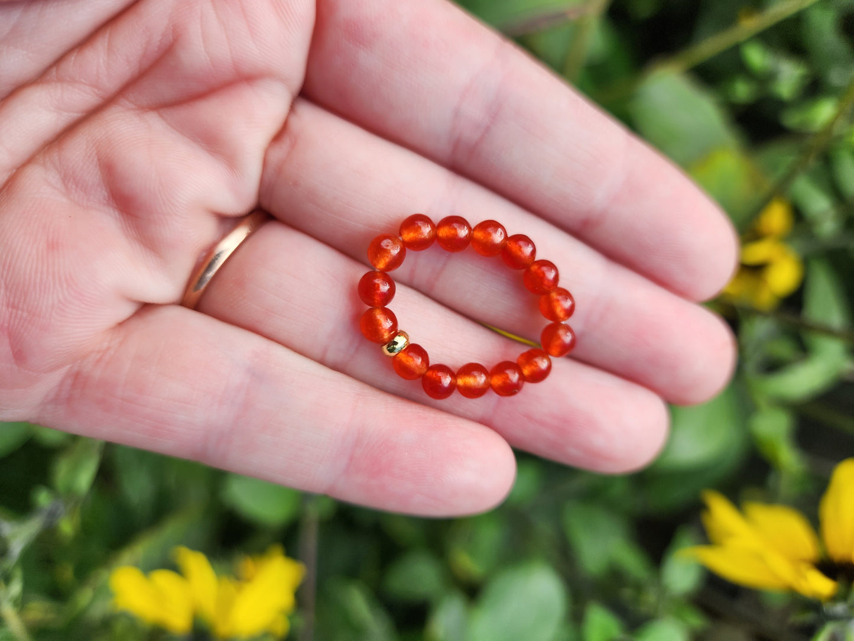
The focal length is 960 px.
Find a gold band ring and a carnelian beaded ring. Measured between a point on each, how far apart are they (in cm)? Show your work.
Gold band ring: pixel (220, 256), depth: about 12.0 cm
Carnelian beaded ring: pixel (483, 246), depth: about 12.5 cm
Gap across the image: about 3.3 cm
Depth gap = 12.5 - 12.0 = 0.5 cm
Straight-line distance = sqrt(gap across the image^2 + depth gap^2) = sqrt(3.3^2 + 0.5^2) = 3.3 cm
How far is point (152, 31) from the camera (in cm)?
11.4
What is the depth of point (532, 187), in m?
0.127
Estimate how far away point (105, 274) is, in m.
0.111
